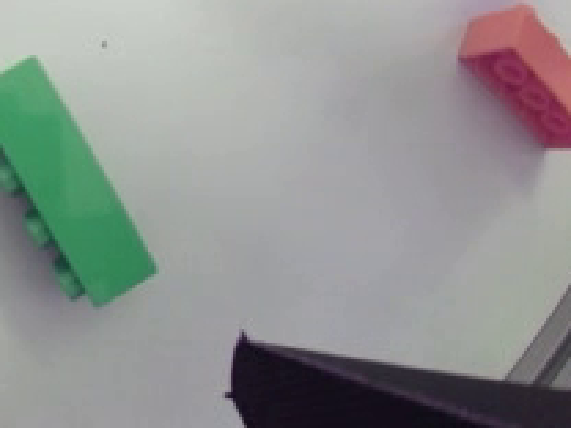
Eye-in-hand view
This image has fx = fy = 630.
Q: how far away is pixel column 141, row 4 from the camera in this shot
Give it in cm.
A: Roughly 17.8 centimeters from the viewpoint.
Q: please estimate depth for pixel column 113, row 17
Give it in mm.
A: About 175 millimeters from the camera.
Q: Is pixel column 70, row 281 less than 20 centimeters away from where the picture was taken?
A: Yes
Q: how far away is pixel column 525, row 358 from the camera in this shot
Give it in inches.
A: Close to 10.1 inches.
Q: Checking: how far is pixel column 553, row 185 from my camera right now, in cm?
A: It's 25.9 centimeters away.
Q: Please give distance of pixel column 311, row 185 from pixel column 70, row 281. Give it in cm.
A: ~8.9 centimeters
